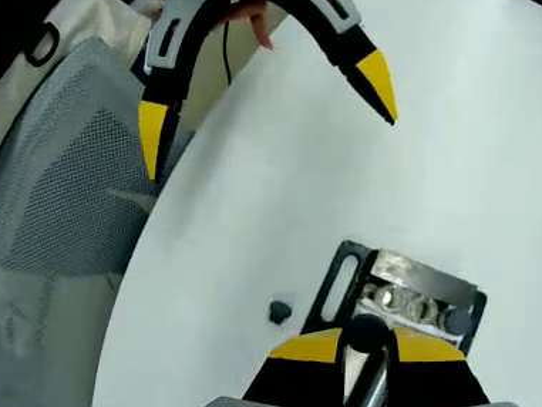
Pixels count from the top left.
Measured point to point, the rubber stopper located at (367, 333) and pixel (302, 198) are 16.2 centimeters apart.
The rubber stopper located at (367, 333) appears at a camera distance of 11.5 centimeters.
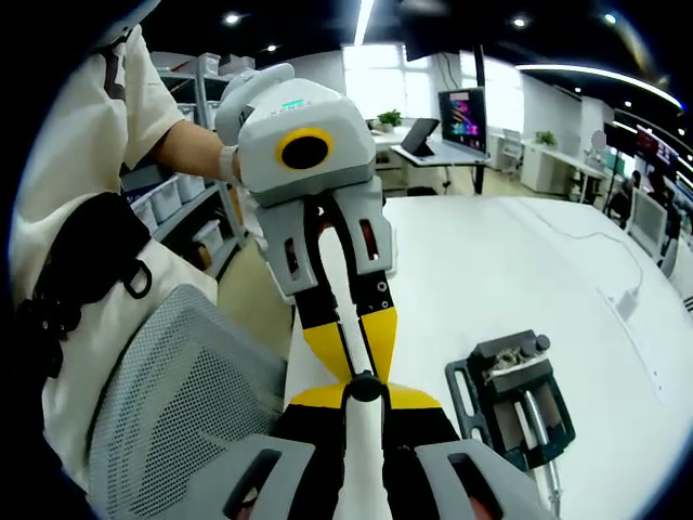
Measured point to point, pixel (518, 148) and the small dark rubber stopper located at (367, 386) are 451.0 centimeters apart.
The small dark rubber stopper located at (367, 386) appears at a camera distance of 11.2 centimeters.
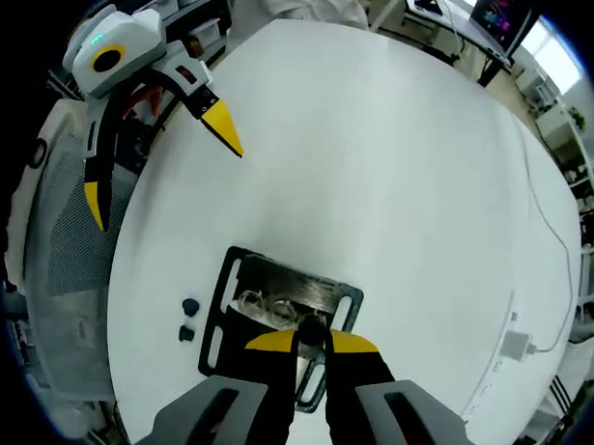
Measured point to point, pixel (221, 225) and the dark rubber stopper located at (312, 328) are 13.9 centimeters apart.
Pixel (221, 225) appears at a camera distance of 20.2 centimeters.
